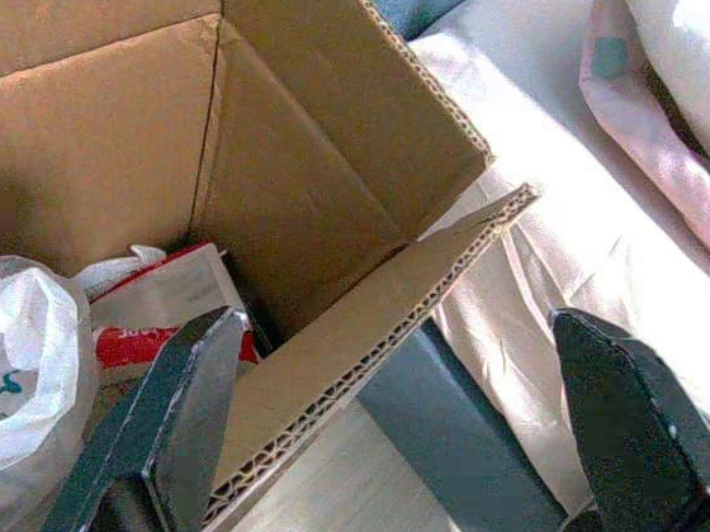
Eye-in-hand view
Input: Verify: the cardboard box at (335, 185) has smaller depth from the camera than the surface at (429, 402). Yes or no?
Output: Yes.
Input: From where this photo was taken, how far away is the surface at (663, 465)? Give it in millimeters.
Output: 70mm.
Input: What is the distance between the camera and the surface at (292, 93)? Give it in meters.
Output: 0.307m.
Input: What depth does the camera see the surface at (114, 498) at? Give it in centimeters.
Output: 6.4cm.
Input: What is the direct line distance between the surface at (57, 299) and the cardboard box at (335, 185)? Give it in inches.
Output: 6.7in.
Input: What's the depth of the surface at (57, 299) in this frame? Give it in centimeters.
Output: 20.8cm.
